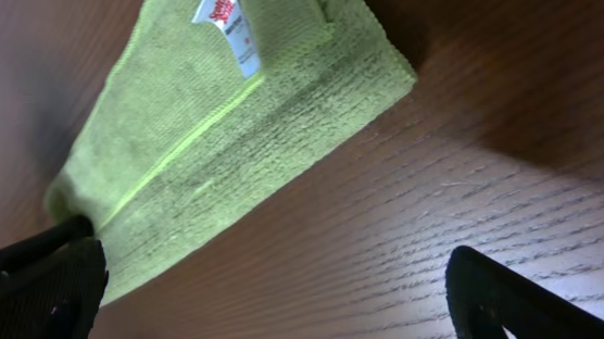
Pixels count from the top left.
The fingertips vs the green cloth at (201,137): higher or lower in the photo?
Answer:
The fingertips are lower in the photo.
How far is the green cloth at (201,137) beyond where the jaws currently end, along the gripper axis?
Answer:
I'd say 96 mm.
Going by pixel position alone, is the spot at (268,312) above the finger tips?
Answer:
No.
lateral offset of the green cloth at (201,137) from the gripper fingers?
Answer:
From here, 38 mm left.
